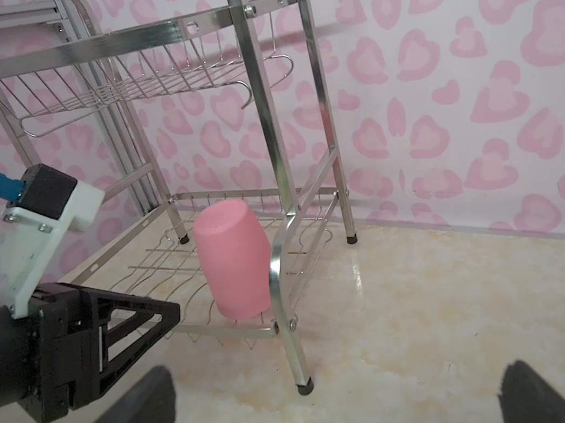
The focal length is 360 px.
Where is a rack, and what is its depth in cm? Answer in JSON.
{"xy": [82, 78], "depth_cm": 70.8}
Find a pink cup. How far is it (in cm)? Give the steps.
Pixel: (234, 248)
Opposite edges: (219, 201), (254, 316)
Size in the image = sqrt((254 - 219)**2 + (316 - 201)**2) = 120 px
Actual size ~ 12.0 cm
Distance from the camera = focal length * actual size / size in the image = 360 * 12.0 / 120 = 36.0 cm
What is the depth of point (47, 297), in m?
0.235
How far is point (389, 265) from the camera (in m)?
0.498
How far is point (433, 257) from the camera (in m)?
0.495
